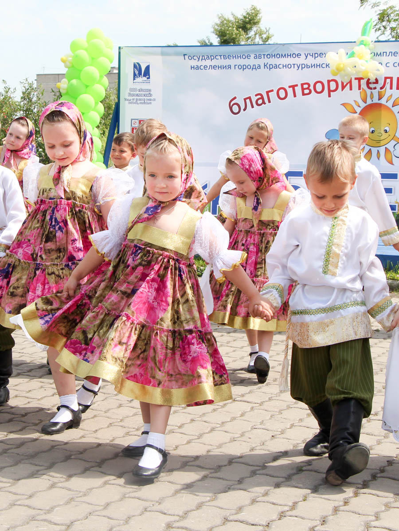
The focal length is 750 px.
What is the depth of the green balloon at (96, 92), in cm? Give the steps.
Endpoints: (86, 92), (105, 92)
True span ≈ 29.9 cm
Span in the image = 105 − 86 = 19 px
Distance from the camera = focal length × true span / span in the image = 750 × 29.9 / 19 = 1180.3 cm
